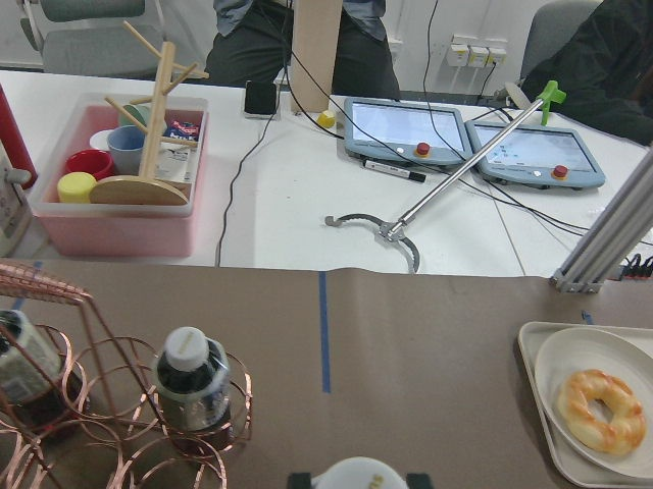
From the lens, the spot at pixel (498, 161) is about 107.8 cm away.
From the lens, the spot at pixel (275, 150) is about 106.3 cm away.
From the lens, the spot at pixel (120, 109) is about 77.2 cm away.
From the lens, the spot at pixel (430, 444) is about 54.9 cm away.
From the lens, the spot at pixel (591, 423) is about 55.5 cm away.
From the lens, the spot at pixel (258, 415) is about 55.0 cm away.
